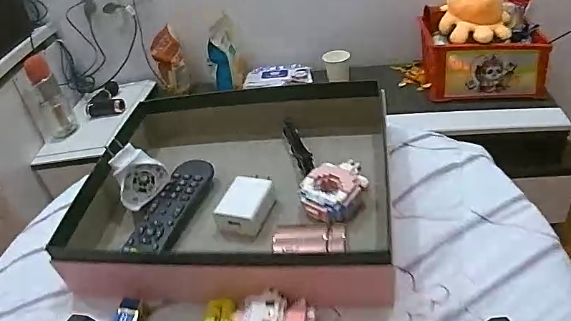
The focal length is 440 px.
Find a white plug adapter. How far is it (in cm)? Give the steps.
Pixel: (140, 175)
Edges: (115, 154), (154, 197)
Size in pixels = √((154 - 115)² + (197 - 154)²) = 58 px
Real size ≈ 5.7 cm
Depth = focal length × real size / size in pixels = 440 × 5.7 / 58 = 43.2 cm
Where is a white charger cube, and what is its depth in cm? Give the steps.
Pixel: (245, 206)
Edges: (230, 233), (260, 177)
Size in pixels = √((260 - 230)² + (233 - 177)²) = 64 px
Real size ≈ 5.7 cm
Depth = focal length × real size / size in pixels = 440 × 5.7 / 64 = 39.2 cm
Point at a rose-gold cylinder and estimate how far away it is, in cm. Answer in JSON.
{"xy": [309, 239], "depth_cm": 30.5}
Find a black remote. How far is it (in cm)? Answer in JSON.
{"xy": [169, 206], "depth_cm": 40.3}
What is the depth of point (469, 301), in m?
0.293
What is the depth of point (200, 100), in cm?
48.2
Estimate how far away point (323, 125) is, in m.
0.474
